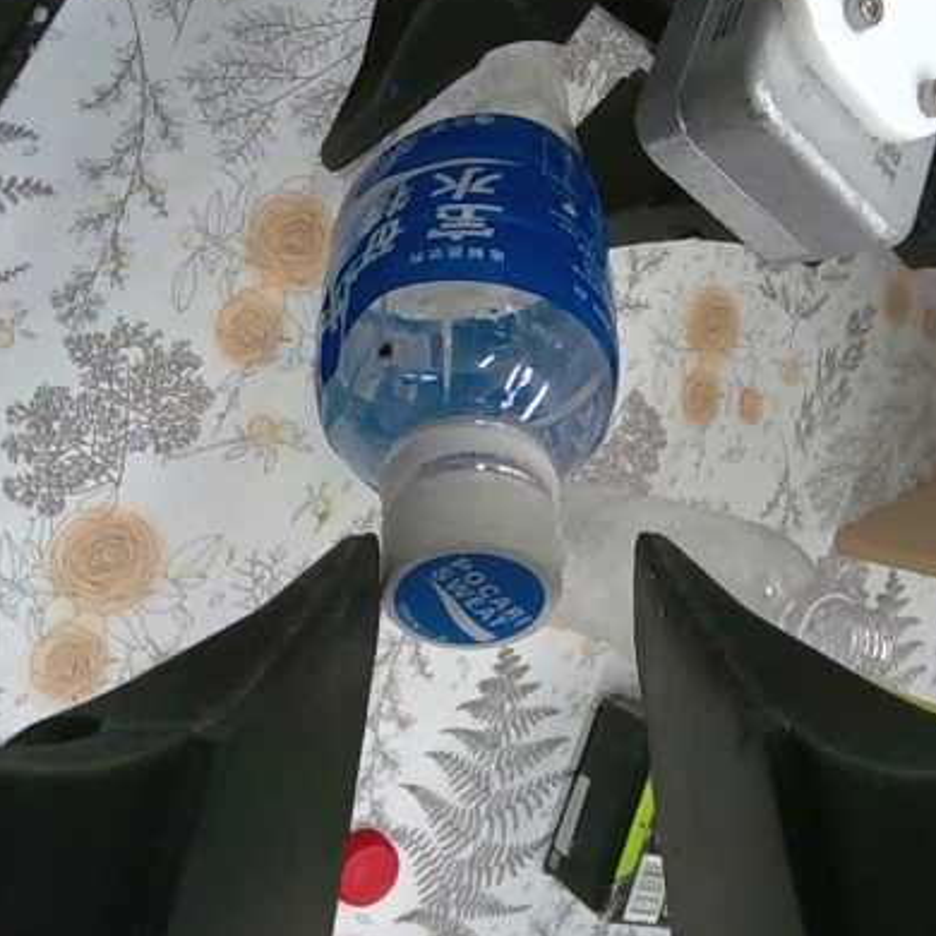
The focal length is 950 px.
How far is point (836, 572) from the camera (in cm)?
59.2
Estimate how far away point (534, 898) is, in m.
0.488
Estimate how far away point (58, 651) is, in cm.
35.6
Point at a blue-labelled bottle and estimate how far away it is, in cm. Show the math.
Pixel: (469, 354)
Endpoints: (317, 363), (615, 334)
Span in the image = √((615 - 317)² + (363 - 334)²) = 299 px
Physical span ≈ 5.8 cm
Distance from the camera = focal length · physical span / span in the image = 950 · 5.8 / 299 = 18.4 cm
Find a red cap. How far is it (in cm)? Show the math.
Pixel: (373, 862)
Endpoints: (366, 905), (376, 831)
Span in the image = √((376 - 366)² + (905 - 831)²) = 75 px
Physical span ≈ 3.2 cm
Distance from the camera = focal length · physical span / span in the image = 950 · 3.2 / 75 = 40.5 cm
